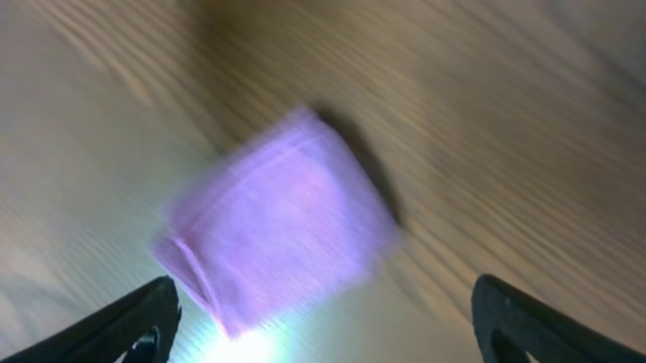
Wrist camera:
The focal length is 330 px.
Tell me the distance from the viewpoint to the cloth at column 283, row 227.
About 21.5 cm
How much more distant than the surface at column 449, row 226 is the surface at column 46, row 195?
About 6.2 cm
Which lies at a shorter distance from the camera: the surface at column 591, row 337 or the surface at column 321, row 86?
The surface at column 591, row 337
